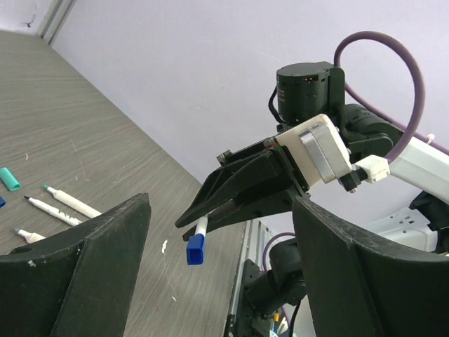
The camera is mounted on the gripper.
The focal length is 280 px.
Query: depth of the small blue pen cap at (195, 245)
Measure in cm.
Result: Approximately 20.2 cm.
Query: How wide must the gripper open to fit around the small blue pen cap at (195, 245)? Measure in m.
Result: I'd put it at 0.013 m.
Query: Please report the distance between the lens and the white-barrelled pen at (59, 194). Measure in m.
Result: Roughly 0.381 m from the viewpoint.
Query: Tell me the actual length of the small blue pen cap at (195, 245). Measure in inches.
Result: Best guess, 0.9 in.
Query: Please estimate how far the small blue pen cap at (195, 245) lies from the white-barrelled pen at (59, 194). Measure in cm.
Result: About 27.6 cm apart.
